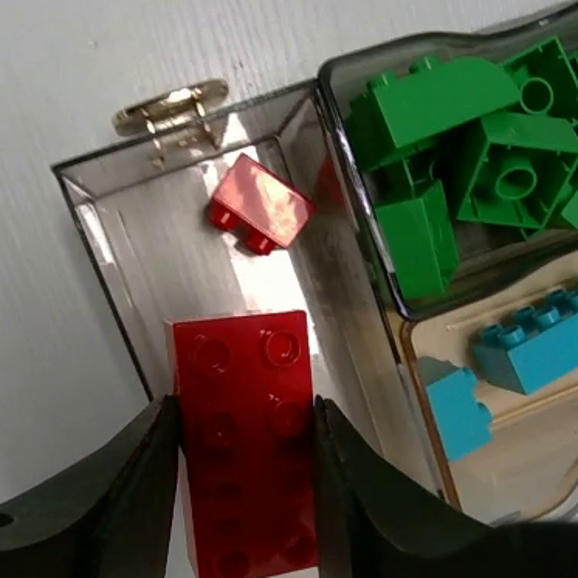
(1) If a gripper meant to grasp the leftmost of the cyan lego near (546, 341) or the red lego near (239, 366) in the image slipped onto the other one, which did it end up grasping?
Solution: The cyan lego.
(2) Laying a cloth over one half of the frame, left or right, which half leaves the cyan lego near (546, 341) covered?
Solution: Right.
